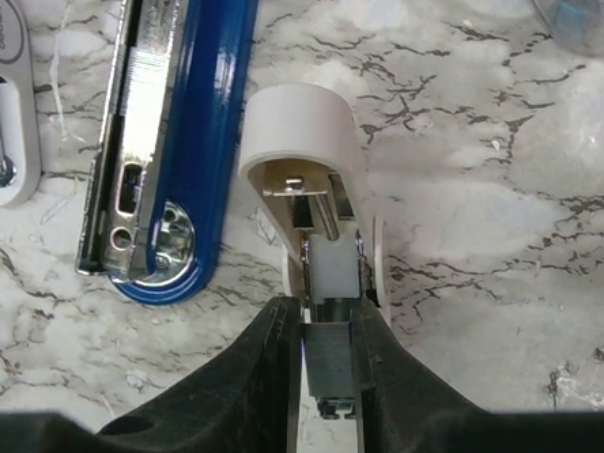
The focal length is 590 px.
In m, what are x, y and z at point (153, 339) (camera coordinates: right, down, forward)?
(-0.048, 0.037, 0.196)

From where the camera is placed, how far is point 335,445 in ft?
0.614

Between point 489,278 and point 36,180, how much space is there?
0.146 metres

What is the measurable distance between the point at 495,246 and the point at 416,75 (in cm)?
5.5

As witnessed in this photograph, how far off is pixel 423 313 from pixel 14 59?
14.7 cm

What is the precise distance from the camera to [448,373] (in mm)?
177

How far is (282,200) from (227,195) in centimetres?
5.6

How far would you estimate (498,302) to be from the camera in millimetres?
172

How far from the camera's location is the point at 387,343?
10.6cm

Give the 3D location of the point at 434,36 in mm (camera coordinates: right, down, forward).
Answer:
(38, -55, 168)

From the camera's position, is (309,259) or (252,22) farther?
(252,22)

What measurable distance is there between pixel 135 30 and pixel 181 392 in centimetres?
10.4

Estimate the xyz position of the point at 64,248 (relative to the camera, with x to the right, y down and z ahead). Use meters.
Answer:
(-0.077, 0.007, 0.199)

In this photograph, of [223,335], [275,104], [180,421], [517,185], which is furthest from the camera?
[223,335]

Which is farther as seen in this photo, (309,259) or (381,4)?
(381,4)

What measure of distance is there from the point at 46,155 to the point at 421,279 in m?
0.126

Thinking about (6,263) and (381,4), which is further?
(6,263)

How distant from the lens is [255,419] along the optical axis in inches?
3.21

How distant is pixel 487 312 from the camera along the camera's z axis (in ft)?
0.568

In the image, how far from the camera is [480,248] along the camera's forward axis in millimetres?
171

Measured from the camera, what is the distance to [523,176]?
0.167 m

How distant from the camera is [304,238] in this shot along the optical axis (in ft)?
0.466

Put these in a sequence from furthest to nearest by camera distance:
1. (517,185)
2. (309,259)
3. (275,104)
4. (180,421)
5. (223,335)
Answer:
(223,335), (517,185), (309,259), (275,104), (180,421)
